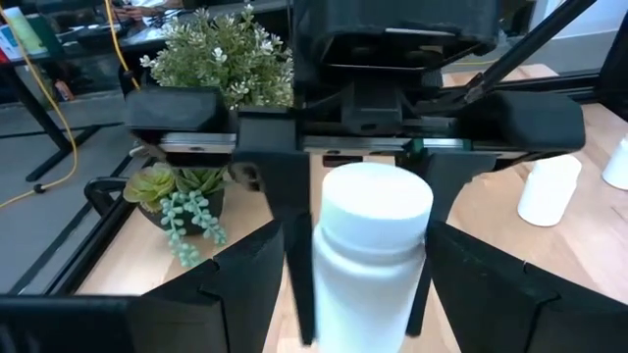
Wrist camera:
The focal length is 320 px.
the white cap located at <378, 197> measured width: 3 cm.
